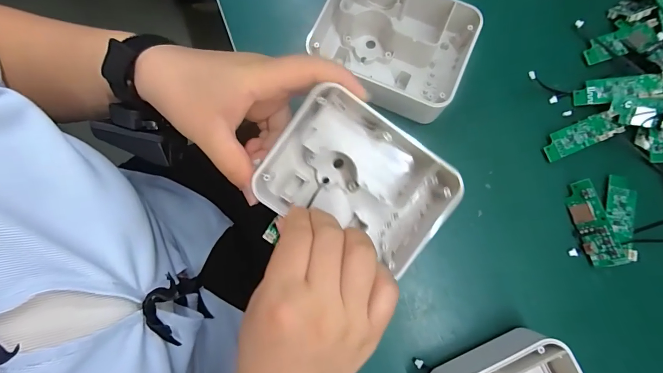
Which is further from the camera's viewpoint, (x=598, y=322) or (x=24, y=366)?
(x=598, y=322)

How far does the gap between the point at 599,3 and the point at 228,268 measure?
46.7 centimetres

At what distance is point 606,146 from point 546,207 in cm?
7.4

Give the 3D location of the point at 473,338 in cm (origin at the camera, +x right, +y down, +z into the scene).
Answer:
(11.3, 12.1, 27.8)

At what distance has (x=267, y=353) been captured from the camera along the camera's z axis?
7.49 inches

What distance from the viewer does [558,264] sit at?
290 mm

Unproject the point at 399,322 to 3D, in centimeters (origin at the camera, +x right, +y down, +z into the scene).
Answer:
(5.6, 11.2, 28.7)

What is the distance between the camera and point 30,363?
17.1 cm

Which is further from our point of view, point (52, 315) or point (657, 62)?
point (657, 62)

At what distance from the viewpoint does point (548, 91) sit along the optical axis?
31.9 centimetres

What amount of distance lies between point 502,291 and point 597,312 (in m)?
0.074

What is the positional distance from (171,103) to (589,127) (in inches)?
13.51

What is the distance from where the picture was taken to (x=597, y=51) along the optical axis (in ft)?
1.049

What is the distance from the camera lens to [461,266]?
294 millimetres

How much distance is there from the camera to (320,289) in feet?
0.633

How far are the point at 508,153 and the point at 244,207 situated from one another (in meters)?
0.301

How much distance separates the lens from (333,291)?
0.633 ft

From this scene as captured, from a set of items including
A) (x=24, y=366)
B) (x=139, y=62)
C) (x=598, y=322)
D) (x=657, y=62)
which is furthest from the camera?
(x=657, y=62)

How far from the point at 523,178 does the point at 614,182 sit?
2.94 inches

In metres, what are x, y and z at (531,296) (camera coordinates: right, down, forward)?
(0.162, 0.089, 0.283)

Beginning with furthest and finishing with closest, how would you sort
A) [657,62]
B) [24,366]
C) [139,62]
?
[657,62], [139,62], [24,366]

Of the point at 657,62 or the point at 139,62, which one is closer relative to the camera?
the point at 139,62

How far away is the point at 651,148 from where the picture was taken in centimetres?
29.8
